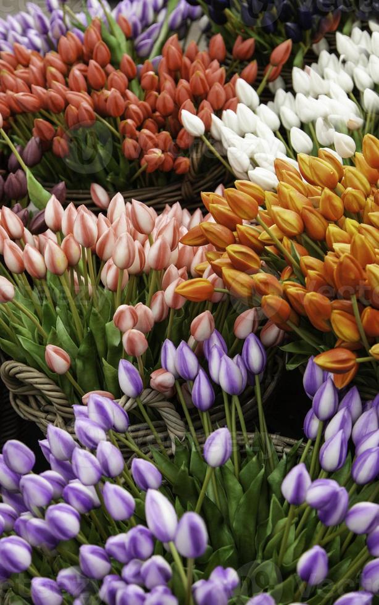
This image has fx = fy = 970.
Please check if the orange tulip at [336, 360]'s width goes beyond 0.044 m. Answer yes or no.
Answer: no
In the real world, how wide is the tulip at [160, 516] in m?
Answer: about 0.03 m
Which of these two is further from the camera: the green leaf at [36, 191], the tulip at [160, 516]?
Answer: the green leaf
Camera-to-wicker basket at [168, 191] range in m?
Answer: about 1.76 m
